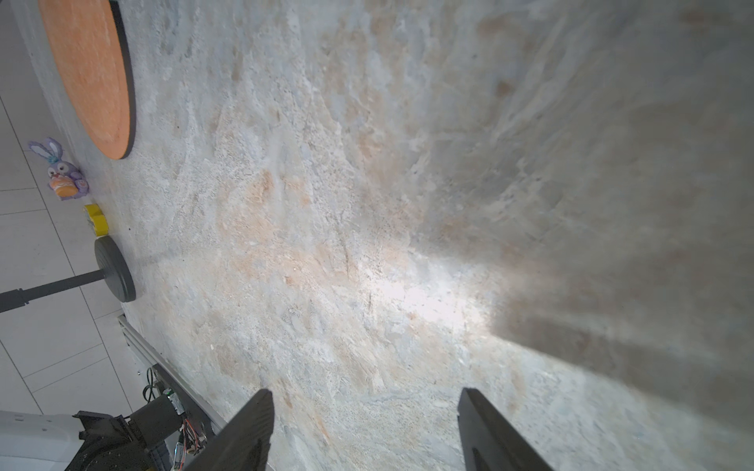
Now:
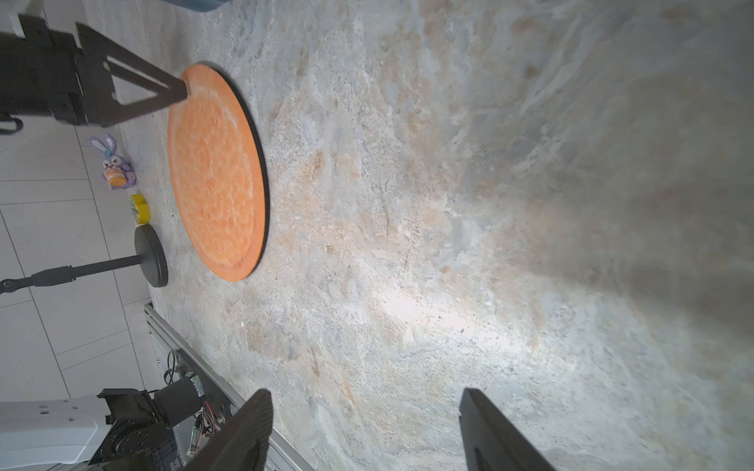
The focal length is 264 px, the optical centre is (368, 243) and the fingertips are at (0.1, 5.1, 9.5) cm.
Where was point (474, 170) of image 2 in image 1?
[439, 207]
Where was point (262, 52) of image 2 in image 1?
[192, 49]
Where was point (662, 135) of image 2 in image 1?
[672, 181]
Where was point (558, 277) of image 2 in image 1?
[540, 339]
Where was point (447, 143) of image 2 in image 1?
[407, 172]
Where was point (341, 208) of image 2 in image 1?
[296, 237]
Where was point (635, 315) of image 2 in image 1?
[632, 392]
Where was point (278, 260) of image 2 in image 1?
[237, 286]
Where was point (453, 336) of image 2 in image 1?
[425, 387]
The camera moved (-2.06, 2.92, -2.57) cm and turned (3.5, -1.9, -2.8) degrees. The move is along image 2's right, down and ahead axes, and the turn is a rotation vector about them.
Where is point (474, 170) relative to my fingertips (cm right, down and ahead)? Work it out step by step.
Same point in image 1: (439, 207)
Lens distortion: small
Corrected for the turn = (439, 207) rotated by (-3.5, 1.9, 2.8) degrees = (449, 227)
Disparity in y = 227 - 170 = 57 px
Pixels from centre = 227 - 243 = -16 px
Depth = (focal length * move down - pixels from centre * move ahead) / disparity = (264 * 2.92 - (-16) * (-2.57)) / 57 = (770.88 - 41.12) / 57 = 729.76 / 57 = 12.8 cm
Right of the camera ~ 5.1 cm
Down from the camera ~ -3.3 cm
From the fingertips = (right, down, depth) - fingertips = (5.1, -3.3, 12.8) - (0.1, 5.1, 9.5) = (5.0, -8.4, 3.3) cm
Between the fingers? no
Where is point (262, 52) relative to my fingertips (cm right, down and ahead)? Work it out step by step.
Same point in image 1: (192, 49)
Lens distortion: small
Corrected for the turn = (192, 49) rotated by (-3.5, 1.9, 2.8) degrees = (220, 69)
Disparity in x = 220 - 262 = -42 px
Pixels from centre = 220 - 368 = -148 px
Depth = (focal length * move right - pixels from centre * move ahead) / disparity = (264 * (-2.06) - (-148) * (-2.57)) / (-42) = (-543.84 - 380.36) / (-42) = -924.2 / (-42) = 22.0 cm
Right of the camera ~ -8.8 cm
Down from the camera ~ -14.9 cm
From the fingertips = (right, down, depth) - fingertips = (-8.8, -14.9, 22.0) - (0.1, 5.1, 9.5) = (-8.9, -20.0, 12.5) cm
Between the fingers? no
